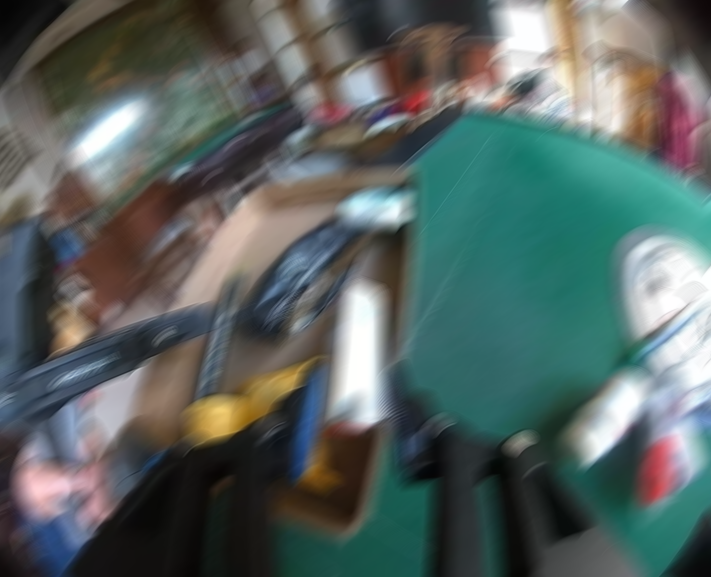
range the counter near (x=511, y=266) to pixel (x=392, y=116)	2.12 meters
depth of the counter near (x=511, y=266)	0.20 meters
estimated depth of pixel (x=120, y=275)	1.86 meters
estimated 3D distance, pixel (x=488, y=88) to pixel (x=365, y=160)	1.37 meters
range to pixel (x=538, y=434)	0.12 meters
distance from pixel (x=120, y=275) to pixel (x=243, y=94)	2.36 meters
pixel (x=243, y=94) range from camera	2.31 meters
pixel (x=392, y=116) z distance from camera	1.77 meters
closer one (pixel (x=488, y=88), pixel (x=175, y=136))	pixel (x=488, y=88)
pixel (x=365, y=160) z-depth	1.07 meters
